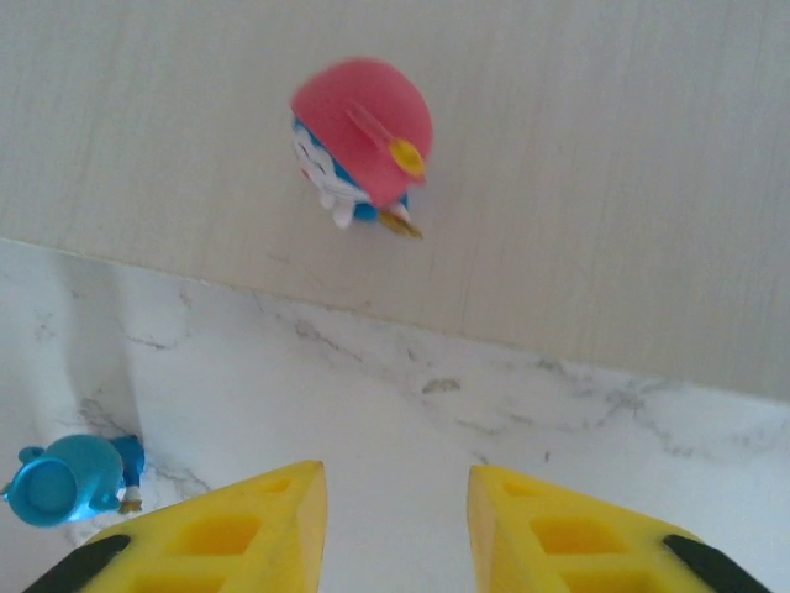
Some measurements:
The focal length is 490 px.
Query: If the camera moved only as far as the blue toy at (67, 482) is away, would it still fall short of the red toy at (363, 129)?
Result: no
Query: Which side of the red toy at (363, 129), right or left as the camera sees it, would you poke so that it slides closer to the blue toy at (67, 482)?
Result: right
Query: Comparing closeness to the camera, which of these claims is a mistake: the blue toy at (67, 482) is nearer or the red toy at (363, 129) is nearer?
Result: the blue toy is nearer
